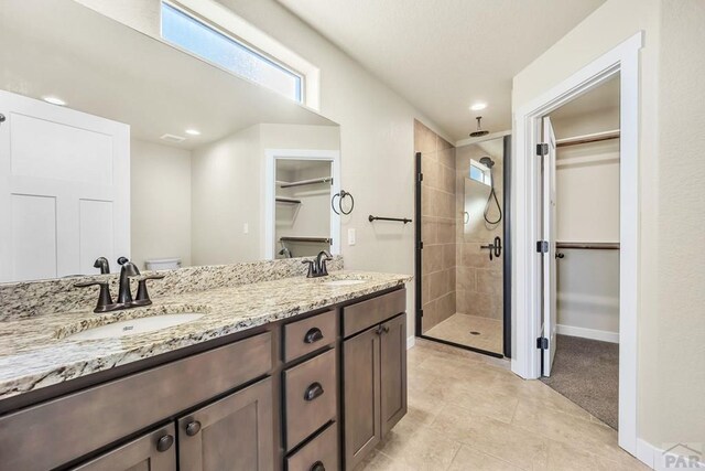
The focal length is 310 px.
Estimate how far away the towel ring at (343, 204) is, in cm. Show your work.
Edge pixels: (342, 189), (342, 215)
Actual size: about 19.2 cm
Apparent size = 215 - 189 = 26 px
Depth = focal length * actual size / apparent size = 310 * 19.2 / 26 = 228.9 cm
